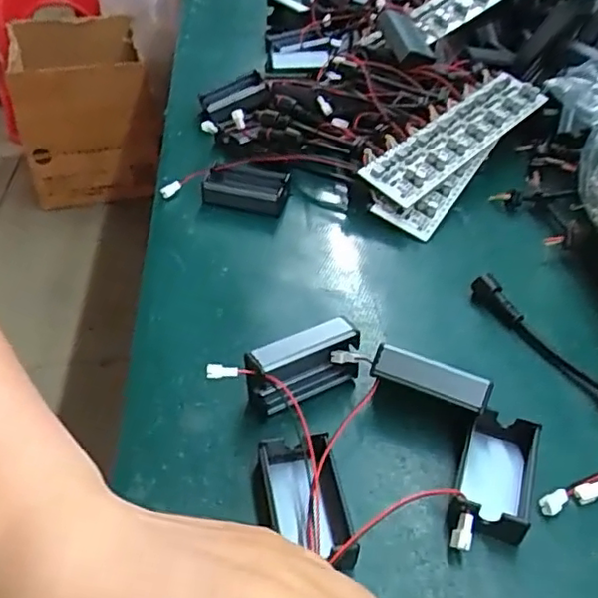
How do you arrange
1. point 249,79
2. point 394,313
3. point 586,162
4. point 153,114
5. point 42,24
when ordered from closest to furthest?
point 394,313
point 586,162
point 249,79
point 153,114
point 42,24

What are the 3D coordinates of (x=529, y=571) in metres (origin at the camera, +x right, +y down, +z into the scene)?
(0.089, 0.106, 0.242)

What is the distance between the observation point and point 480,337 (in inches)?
13.01

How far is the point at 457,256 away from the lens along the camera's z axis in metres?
0.38

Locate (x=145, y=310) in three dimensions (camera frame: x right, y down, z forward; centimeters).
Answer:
(-8.2, 0.6, 33.4)

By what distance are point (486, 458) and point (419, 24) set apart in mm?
375

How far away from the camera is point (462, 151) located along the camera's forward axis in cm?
42.4

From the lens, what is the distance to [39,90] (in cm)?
130.2

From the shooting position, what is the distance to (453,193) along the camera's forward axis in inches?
16.38

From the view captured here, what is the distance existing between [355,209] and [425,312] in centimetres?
10.0

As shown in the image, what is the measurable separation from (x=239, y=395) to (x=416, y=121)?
0.25 meters

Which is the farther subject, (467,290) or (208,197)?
(208,197)

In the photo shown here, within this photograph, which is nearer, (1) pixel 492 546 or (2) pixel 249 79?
(1) pixel 492 546

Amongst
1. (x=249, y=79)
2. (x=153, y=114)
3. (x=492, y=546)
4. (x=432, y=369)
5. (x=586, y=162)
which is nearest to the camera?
(x=492, y=546)

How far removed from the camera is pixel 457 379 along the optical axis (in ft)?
0.89

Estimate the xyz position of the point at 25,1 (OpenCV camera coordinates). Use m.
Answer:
(-0.712, -0.774, 1.626)

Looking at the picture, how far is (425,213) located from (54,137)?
3.935 feet

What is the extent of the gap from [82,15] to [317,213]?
57.87 inches

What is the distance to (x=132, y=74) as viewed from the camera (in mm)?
1380

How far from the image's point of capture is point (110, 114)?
1.39m

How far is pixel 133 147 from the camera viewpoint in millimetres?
1497

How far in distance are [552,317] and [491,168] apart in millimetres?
145
